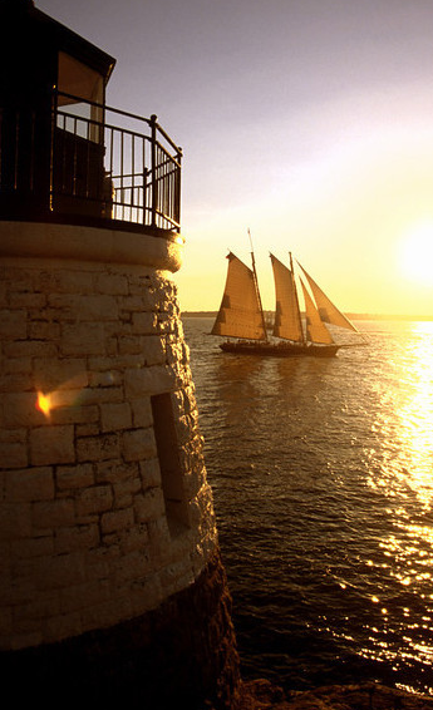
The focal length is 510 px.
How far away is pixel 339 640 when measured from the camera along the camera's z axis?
11247 mm

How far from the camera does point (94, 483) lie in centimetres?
523

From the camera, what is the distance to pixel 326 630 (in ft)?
38.0

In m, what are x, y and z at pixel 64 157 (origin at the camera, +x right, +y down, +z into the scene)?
(-1.75, -2.28, 5.90)

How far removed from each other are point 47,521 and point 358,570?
11603 millimetres

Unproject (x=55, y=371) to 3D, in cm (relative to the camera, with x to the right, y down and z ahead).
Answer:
(-161, 17, 513)

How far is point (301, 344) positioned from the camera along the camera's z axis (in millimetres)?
74295

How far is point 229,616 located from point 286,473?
50.1 feet

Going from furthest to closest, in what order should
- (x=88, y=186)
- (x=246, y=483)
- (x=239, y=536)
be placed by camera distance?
1. (x=246, y=483)
2. (x=239, y=536)
3. (x=88, y=186)

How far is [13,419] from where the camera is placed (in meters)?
4.92

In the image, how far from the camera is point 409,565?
1458 cm

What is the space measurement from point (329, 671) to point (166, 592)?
6.39 meters

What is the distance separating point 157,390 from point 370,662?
835 centimetres

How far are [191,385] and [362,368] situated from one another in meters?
66.9

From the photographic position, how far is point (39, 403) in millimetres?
5031

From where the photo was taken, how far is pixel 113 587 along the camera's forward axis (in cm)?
526

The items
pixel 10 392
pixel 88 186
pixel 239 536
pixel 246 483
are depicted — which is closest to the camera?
pixel 10 392

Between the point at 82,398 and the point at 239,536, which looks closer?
the point at 82,398

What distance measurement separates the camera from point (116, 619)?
5270 mm

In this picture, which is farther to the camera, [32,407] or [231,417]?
[231,417]

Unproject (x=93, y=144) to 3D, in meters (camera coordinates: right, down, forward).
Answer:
(-1.62, -2.77, 6.75)

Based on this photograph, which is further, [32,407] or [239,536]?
[239,536]

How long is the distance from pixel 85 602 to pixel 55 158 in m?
4.95
